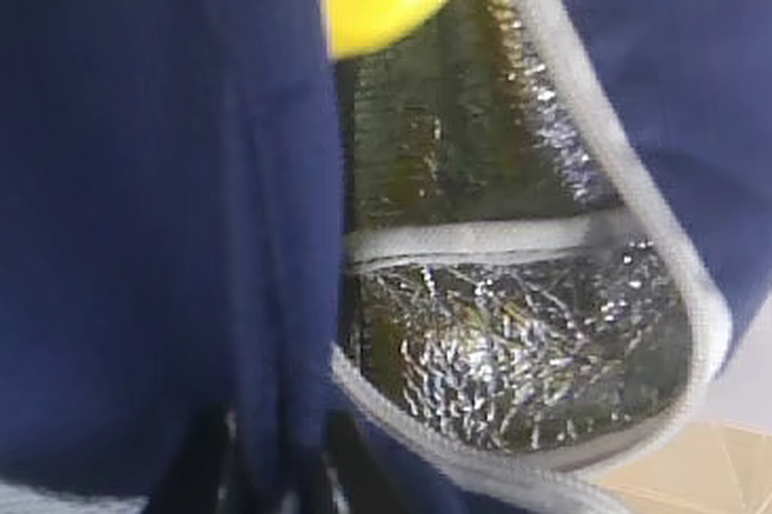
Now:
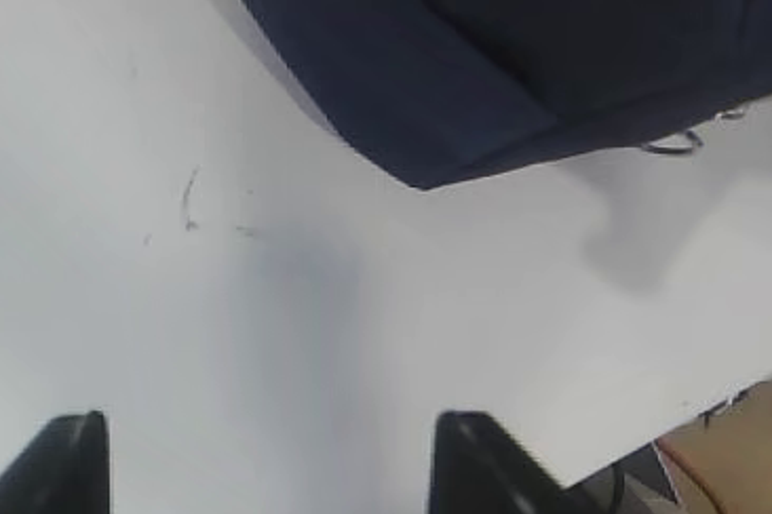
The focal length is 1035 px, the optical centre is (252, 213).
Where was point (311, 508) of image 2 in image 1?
out of view
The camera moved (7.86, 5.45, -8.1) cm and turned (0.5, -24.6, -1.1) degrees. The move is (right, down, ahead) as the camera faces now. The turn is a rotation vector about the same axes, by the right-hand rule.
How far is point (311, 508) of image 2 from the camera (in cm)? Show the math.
Match in image 1: out of view, so can't triangulate
Depth by eye ≈ 32.1 cm
